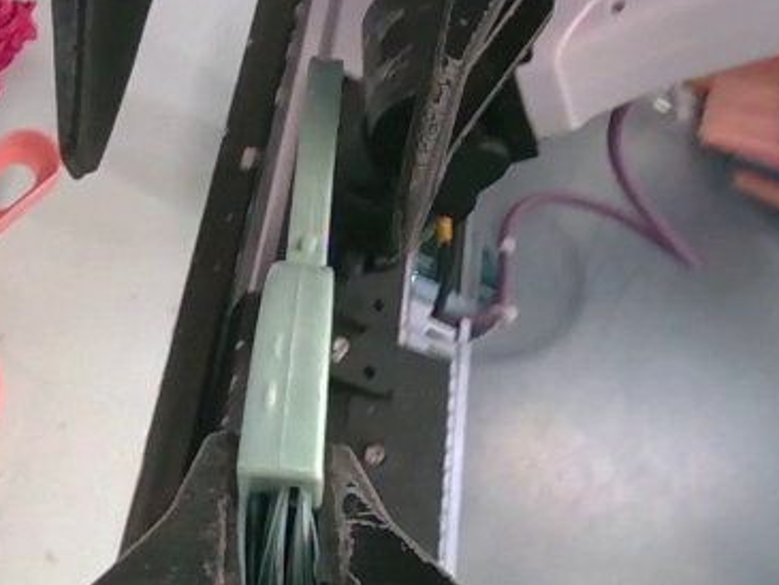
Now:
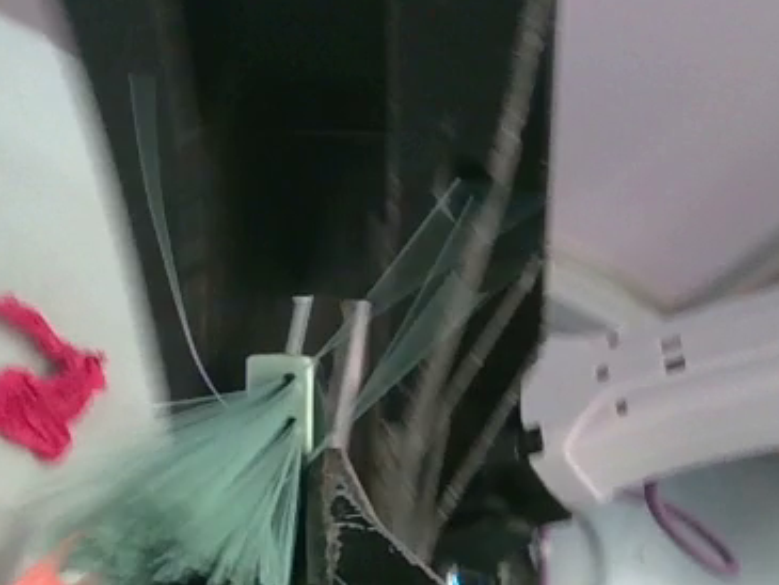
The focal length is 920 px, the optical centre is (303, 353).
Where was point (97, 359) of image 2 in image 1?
[25, 5]
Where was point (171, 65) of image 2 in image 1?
moved
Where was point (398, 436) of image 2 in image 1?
moved
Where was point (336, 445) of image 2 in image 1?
moved
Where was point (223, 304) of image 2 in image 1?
moved
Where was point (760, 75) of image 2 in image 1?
out of view
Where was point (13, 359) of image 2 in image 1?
out of view
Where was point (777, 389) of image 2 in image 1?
out of view
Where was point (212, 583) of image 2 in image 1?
on the gripper
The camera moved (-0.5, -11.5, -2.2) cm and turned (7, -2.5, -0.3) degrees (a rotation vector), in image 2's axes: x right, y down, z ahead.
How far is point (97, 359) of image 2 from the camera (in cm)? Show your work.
Match in image 1: (25, 5)
Lens distortion: small
With the camera's turn undone = (25, 5) rotated by (-7, 2.5, 0.3) degrees = (79, 130)
Shift in y = 130 - 359 = -229 px
Pixels from centre = 130 - 353 = -223 px
Depth = (focal length * move down - pixels from centre * move ahead) / shift = (920 * (-11.5) - (-223) * (-2.2)) / (-229) = (-10580 - 490.6) / (-229) = -11070.6 / (-229) = 48.3 cm
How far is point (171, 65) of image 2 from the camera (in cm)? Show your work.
Match in image 1: it moved, so can't triangulate
Depth ≈ 13.8 cm
